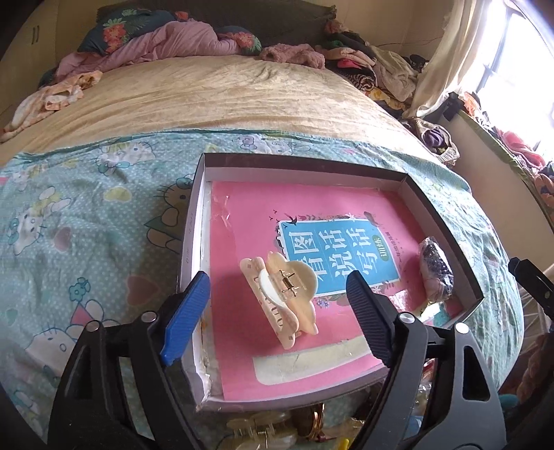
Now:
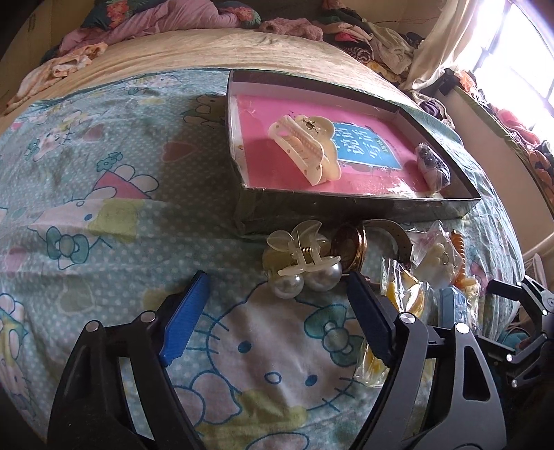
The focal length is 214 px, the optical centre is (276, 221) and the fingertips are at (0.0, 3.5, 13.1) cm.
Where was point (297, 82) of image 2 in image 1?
[284, 162]
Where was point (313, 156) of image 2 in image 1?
[286, 324]
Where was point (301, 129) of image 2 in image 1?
[274, 294]
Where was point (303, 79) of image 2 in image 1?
[294, 156]
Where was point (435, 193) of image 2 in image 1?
[432, 305]
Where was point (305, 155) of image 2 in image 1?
[278, 316]
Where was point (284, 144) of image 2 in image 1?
[256, 291]
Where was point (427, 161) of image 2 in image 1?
[431, 265]
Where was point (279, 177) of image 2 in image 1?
[249, 337]
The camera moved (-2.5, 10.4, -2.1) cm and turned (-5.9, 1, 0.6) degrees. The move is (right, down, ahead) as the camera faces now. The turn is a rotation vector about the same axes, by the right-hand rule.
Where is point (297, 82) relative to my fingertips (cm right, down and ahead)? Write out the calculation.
Match in image 1: (284, 162)
Lens distortion: too large to triangulate
Depth ≈ 25.5 cm
Right of the camera ≈ 2.9 cm
Down from the camera ≈ -19.6 cm
Offset = (right, down, depth) − fingertips = (2.9, -19.6, 25.5) − (0.0, 3.5, 13.1) = (2.9, -23.1, 12.4) cm
Between the fingers? no
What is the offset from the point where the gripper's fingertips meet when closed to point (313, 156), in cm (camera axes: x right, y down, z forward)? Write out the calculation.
Match in image 1: (286, 324)
Lens distortion: too large to triangulate
Depth ≈ 15.3 cm
Right of the camera ≈ 2.7 cm
Down from the camera ≈ -4.8 cm
Offset = (right, down, depth) − fingertips = (2.7, -4.8, 15.3) − (0.0, 3.5, 13.1) = (2.7, -8.3, 2.2) cm
Between the fingers? no
